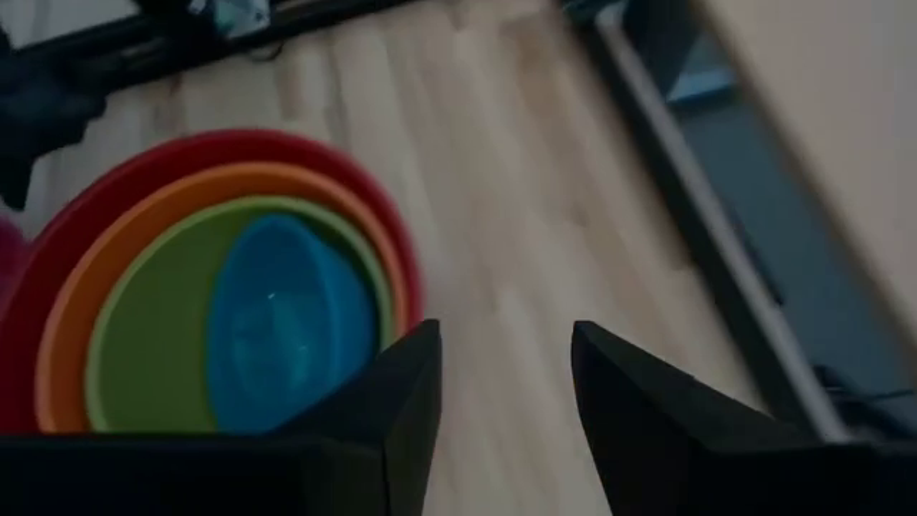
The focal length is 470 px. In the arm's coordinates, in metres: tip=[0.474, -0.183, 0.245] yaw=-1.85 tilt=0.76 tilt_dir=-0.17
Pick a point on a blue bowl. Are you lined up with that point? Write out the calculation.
Blue bowl: at (280, 320)
Going straight down, the gripper lands at: (511, 417)
Gap right in the image ≈ -0.154 m
Gap up in the image ≈ 0.058 m
Image right, in the arm's axes = (cos(yaw), sin(yaw)) = (cos(-1.85), sin(-1.85)) = (-0.276, -0.961)
Image up, in the arm's axes = (-sin(yaw), cos(yaw)) = (0.961, -0.276)
Move = gap right × image right + gap up × image up = -0.154 × (-0.276, -0.961) + 0.058 × (0.961, -0.276) = (0.098, 0.132) m
New position = tip + move = (0.474, -0.183) + (0.098, 0.132) = (0.572, -0.051) m
Length of the move = √(0.098² + 0.132²) = 0.164 m
Lined up (within 0.02 m)? 0.164 ≥ 0.02, so no
